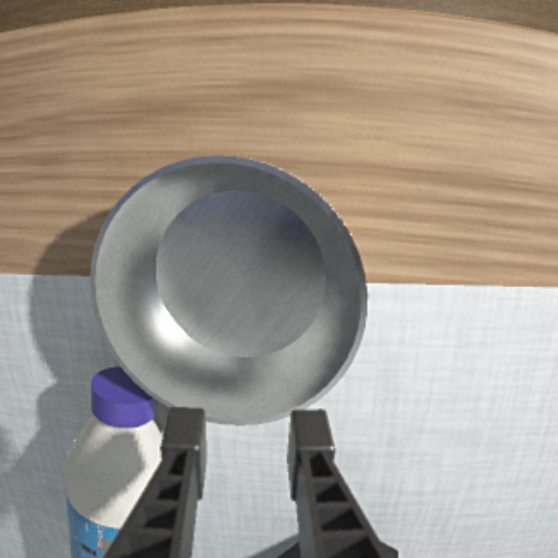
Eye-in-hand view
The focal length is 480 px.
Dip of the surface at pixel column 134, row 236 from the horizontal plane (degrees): 62
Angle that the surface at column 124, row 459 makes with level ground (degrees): 37
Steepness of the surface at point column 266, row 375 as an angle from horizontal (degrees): 57
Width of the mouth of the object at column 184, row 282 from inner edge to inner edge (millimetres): 100
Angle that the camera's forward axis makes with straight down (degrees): 19
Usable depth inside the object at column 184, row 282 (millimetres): 31
